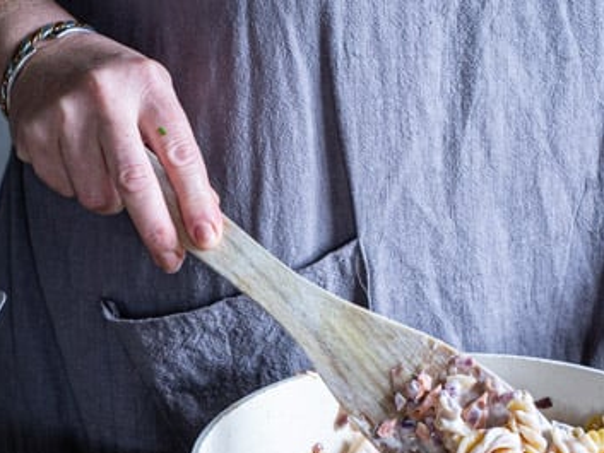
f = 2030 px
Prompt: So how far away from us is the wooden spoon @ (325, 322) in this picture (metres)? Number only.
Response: 1.04

